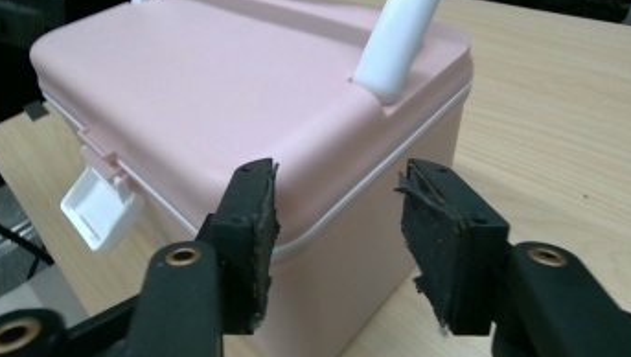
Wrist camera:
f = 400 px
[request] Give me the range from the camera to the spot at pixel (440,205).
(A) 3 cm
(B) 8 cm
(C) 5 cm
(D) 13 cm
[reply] B
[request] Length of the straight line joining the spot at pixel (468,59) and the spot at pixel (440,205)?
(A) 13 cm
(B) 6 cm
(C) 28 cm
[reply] A
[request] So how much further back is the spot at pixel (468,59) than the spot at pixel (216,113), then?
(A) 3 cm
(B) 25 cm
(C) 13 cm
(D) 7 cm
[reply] A
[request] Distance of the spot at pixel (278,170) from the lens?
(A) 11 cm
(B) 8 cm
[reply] A
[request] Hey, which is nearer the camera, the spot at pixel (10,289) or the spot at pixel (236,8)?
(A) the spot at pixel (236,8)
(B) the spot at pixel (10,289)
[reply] A
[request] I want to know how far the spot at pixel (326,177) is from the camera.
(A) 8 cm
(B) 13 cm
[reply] B
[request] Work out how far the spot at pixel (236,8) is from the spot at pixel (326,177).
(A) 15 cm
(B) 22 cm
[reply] A
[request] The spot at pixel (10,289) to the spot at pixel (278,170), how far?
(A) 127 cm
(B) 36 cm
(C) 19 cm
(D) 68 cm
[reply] A
